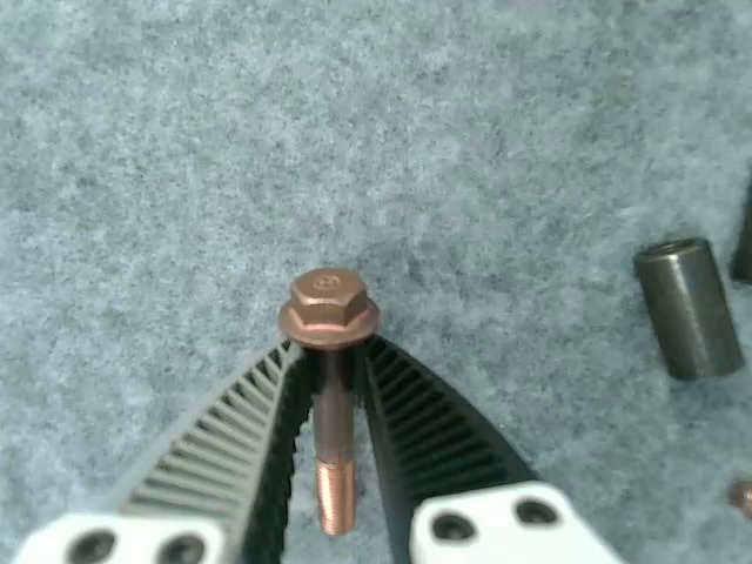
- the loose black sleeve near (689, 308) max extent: 36 mm
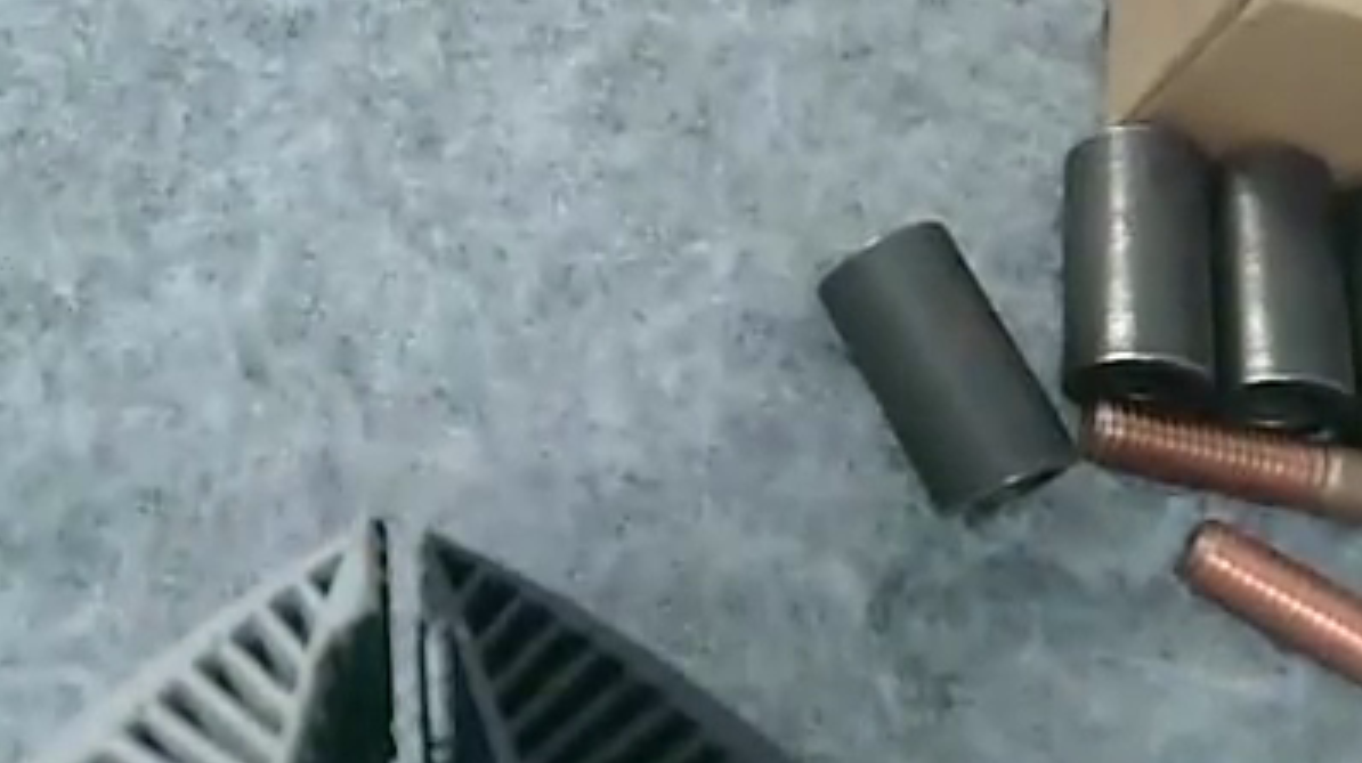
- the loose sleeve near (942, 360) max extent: 32 mm
